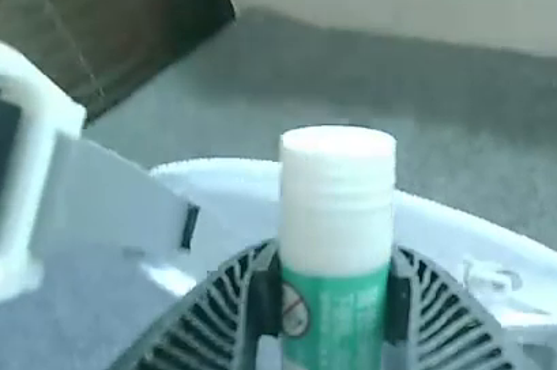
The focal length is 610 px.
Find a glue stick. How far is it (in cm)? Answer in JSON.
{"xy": [338, 167], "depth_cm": 10.1}
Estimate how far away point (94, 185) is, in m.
0.14
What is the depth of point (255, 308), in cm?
10.6
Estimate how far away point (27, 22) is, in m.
0.57
